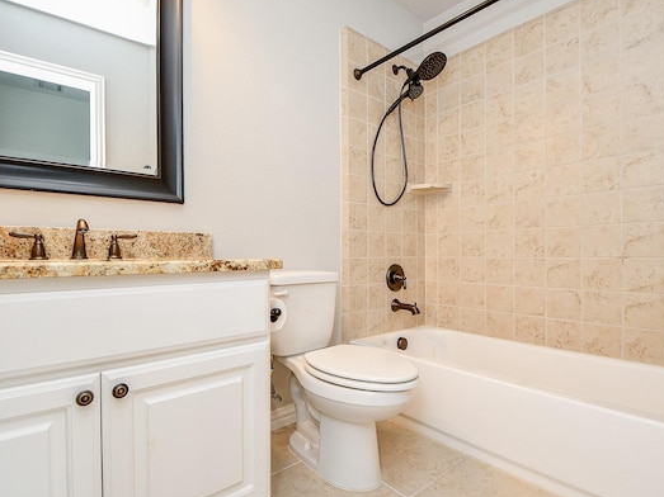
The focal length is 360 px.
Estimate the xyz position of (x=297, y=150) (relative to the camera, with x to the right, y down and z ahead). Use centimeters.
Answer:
(-18, -49, 179)

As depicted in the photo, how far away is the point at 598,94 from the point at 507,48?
570mm

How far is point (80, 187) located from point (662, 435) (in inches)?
77.9

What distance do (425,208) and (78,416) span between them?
2.15 metres

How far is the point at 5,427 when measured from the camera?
65 centimetres

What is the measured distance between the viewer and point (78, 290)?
727 millimetres

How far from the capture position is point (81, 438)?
2.39 ft

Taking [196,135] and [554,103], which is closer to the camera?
[196,135]

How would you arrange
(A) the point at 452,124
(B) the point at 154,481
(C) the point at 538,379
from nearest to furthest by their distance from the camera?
1. (B) the point at 154,481
2. (C) the point at 538,379
3. (A) the point at 452,124

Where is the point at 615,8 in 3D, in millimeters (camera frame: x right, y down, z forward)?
(1306, -1114, 1736)

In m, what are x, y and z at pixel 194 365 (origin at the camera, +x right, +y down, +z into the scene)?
(-0.35, 0.30, 0.89)

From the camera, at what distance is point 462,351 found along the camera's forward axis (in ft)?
6.91

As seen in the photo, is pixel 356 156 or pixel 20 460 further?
pixel 356 156

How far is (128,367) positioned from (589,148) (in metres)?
2.12

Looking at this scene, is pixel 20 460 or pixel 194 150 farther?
pixel 194 150

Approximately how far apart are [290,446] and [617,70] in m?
2.28

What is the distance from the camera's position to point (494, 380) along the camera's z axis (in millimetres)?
1439

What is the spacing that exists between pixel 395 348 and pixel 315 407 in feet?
2.74

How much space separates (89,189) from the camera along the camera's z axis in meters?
1.18

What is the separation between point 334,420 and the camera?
4.42 feet

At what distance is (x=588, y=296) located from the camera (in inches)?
70.8

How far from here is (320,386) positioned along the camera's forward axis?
1.27 meters

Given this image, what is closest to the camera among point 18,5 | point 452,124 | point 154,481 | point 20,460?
point 20,460
